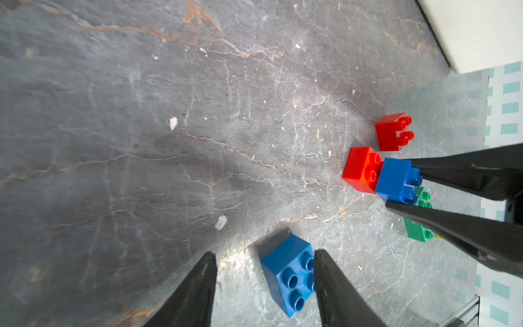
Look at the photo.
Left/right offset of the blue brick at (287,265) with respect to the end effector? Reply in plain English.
Relative to the jaws, the side-to-side position of the blue brick at (287,265) is 15 millimeters right.
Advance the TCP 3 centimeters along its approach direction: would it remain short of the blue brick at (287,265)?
no
